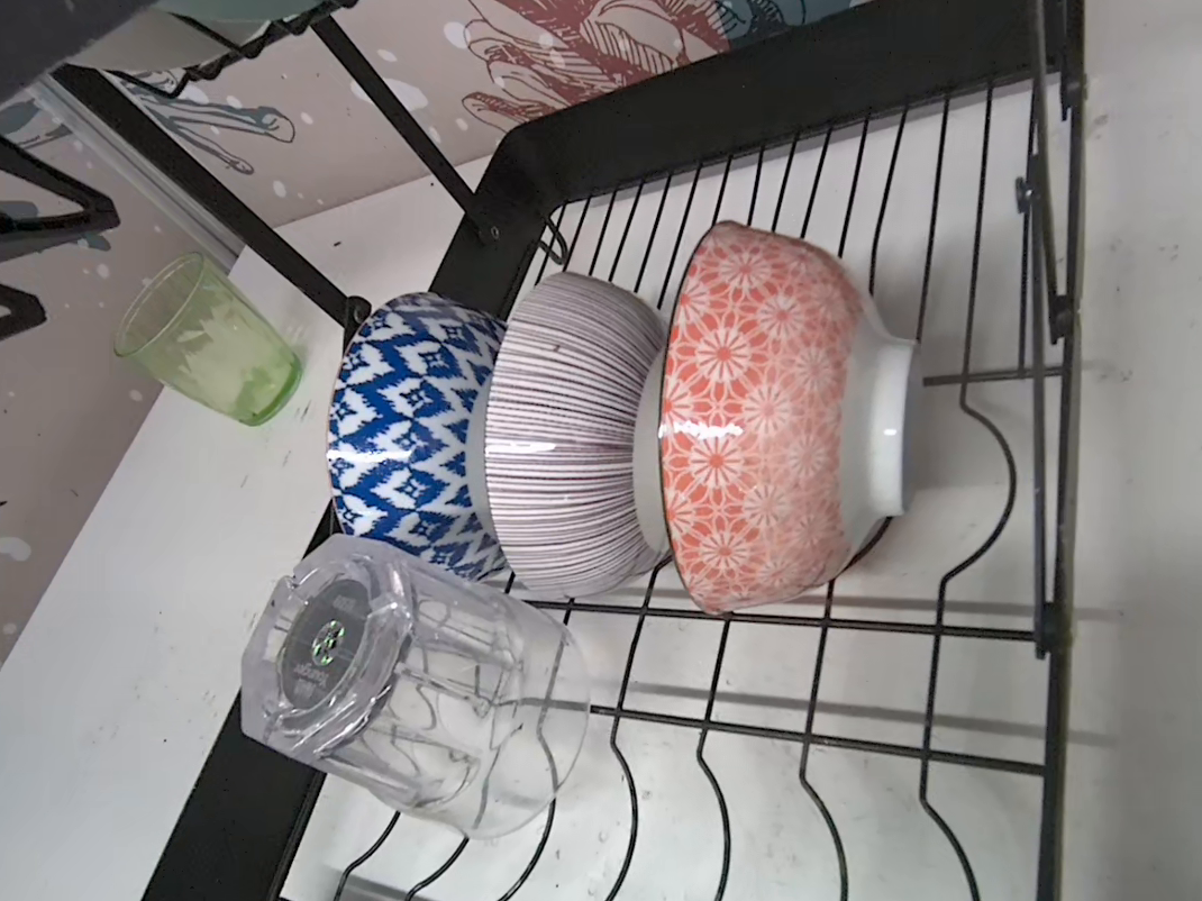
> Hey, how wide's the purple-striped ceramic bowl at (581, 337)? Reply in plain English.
1.8 in or so.
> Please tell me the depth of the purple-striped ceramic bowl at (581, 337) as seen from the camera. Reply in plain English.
I'd say 9.4 in.
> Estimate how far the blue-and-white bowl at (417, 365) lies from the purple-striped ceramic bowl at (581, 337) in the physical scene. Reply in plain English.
Approximately 2.7 in.
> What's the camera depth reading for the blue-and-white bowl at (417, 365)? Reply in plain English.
Estimated at 10.7 in.
